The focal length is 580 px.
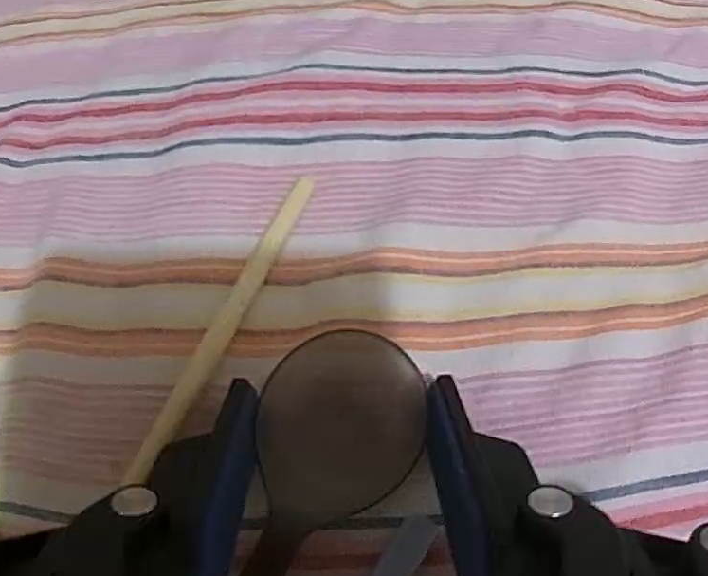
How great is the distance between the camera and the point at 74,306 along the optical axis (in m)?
0.141

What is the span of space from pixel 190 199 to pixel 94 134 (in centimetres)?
5.0

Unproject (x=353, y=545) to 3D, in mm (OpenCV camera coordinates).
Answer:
(0, 53, 112)

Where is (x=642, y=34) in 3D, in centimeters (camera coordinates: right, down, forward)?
(11.7, -9.9, 19.9)

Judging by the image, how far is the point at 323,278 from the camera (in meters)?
0.145

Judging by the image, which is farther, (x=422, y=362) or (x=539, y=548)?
(x=422, y=362)

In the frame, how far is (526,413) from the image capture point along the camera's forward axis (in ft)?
0.412

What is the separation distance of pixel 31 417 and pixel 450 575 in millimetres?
103

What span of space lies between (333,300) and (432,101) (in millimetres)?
77

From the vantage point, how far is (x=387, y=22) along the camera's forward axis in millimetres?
200

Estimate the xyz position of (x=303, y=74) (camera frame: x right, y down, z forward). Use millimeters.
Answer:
(-16, -70, 184)

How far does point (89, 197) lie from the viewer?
0.524 ft

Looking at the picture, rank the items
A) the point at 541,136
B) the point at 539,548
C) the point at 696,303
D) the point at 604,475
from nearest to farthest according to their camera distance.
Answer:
the point at 539,548, the point at 604,475, the point at 696,303, the point at 541,136

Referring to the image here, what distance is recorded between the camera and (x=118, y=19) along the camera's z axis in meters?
0.212

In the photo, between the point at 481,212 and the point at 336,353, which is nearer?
the point at 336,353

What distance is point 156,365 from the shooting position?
5.23 inches

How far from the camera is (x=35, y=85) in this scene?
0.624 feet

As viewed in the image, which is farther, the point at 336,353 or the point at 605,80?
the point at 605,80

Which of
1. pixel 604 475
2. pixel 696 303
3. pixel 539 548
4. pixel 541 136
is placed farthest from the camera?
pixel 541 136

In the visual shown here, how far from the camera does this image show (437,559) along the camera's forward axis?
11.0 cm

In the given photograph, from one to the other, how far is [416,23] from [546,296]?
0.390 feet

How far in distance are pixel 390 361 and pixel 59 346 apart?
8.3 centimetres
